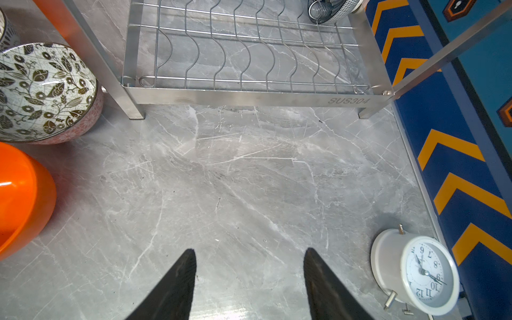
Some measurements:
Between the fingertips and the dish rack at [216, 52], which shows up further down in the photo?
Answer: The fingertips.
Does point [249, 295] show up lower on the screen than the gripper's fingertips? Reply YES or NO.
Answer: YES.
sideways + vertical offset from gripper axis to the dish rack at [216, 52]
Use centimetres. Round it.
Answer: 6 cm left and 10 cm up.
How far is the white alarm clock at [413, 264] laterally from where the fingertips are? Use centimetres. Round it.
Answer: 20 cm right.
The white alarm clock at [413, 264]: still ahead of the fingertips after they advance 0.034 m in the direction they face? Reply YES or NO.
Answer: YES.
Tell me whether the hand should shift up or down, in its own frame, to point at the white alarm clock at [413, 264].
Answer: Down.
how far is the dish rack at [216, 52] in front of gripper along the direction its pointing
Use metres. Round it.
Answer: Roughly 0.30 m.
